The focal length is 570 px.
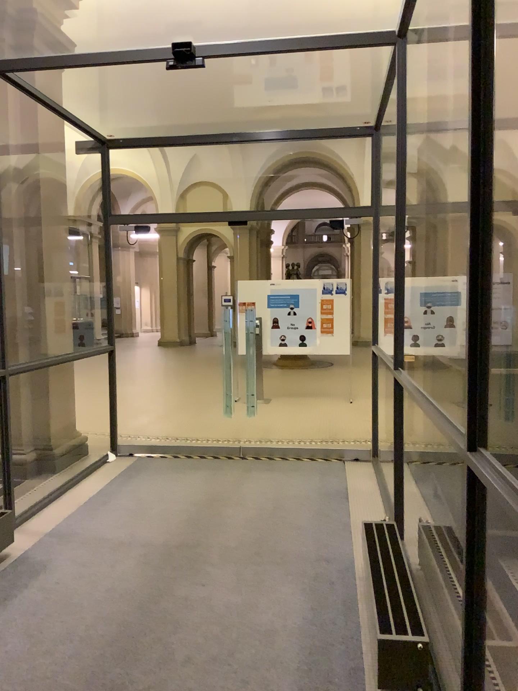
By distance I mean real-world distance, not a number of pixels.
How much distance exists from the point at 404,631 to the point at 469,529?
2.61ft

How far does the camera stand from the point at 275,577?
3273 millimetres

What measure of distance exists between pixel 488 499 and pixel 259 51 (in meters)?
3.14

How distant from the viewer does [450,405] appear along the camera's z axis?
7.74 ft

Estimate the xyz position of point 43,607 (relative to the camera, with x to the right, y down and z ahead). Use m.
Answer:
(-1.12, 1.41, 3.00)

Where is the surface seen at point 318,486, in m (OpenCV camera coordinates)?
(0.51, 1.25, 4.83)

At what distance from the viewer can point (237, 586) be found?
126 inches

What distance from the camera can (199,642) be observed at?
2.68 m

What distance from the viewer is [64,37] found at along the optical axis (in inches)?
140

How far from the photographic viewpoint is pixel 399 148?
3.58m

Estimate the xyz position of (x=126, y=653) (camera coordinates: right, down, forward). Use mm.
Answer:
(-595, 1430, 2600)

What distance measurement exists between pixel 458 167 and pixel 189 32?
8.66ft

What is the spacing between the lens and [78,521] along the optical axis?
412 cm

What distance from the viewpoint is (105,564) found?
347 centimetres

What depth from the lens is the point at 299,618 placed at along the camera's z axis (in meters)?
2.86
